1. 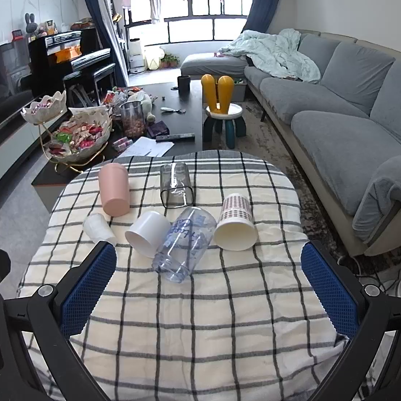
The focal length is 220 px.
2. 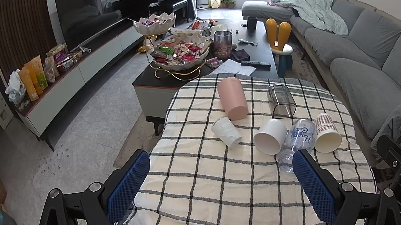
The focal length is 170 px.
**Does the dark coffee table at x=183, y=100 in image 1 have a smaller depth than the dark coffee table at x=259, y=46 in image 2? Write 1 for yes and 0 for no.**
0

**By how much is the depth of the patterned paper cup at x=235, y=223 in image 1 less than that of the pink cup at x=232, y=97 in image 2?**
0.102 m

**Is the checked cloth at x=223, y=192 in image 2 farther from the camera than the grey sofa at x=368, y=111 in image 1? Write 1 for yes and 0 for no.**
0

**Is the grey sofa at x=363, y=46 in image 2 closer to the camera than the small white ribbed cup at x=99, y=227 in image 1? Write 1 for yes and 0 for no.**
0

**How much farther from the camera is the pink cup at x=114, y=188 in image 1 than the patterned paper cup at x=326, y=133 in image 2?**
0.089 m

